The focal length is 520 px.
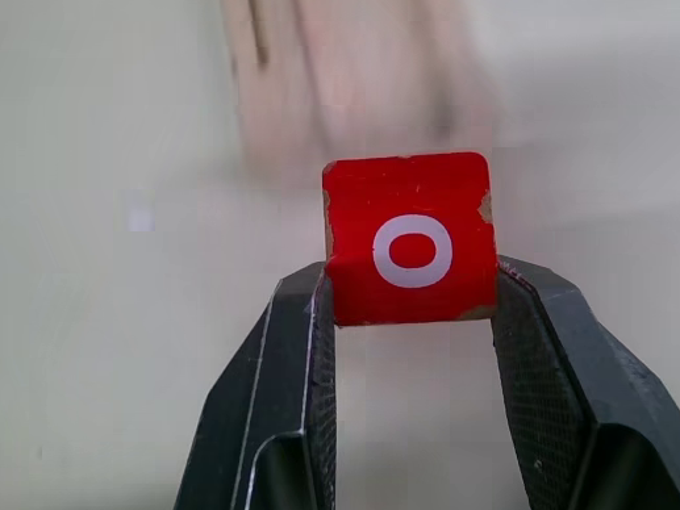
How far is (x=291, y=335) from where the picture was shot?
7.1 centimetres

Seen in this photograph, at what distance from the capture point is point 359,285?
3.68 inches

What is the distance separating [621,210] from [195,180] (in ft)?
0.359

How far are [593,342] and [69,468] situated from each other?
114 mm

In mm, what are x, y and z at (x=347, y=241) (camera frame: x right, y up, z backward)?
(2, 3, -95)

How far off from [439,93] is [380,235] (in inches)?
2.56

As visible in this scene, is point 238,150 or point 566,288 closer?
point 566,288

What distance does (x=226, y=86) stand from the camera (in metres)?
0.139

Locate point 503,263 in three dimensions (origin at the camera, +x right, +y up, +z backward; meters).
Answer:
(0.030, -0.002, -0.093)

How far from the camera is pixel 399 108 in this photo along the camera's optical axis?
0.140m

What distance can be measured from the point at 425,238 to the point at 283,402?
1.67 inches

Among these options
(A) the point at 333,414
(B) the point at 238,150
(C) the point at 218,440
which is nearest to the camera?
(C) the point at 218,440

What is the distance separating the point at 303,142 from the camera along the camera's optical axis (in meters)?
0.137

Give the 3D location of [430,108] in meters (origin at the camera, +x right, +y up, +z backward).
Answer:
(0.025, 0.040, -0.140)

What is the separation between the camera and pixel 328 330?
0.086 m

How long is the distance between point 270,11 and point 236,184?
51 millimetres

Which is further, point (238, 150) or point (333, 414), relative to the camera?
point (238, 150)

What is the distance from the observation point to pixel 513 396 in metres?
0.082

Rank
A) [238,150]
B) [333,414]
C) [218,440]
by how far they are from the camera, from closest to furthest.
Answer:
[218,440]
[333,414]
[238,150]

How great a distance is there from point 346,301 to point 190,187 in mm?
61

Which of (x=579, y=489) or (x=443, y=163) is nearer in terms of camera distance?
(x=579, y=489)

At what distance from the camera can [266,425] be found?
61 mm

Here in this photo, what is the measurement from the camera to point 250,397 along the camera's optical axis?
64 mm
